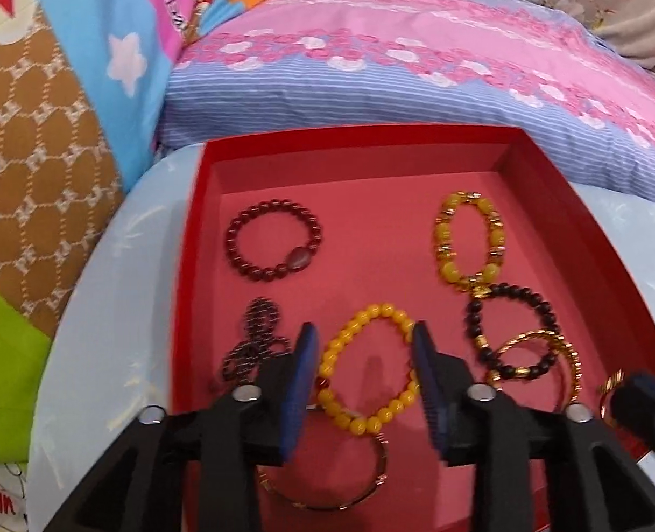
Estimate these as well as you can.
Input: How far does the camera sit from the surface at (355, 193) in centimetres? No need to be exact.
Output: ~23 centimetres
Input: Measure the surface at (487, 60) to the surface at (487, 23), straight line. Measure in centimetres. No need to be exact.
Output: ~27 centimetres
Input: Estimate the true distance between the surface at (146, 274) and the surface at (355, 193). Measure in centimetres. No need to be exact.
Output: ~16 centimetres
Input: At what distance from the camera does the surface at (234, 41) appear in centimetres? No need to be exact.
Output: ~33 centimetres
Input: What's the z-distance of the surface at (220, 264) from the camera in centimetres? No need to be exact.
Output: ~20 centimetres
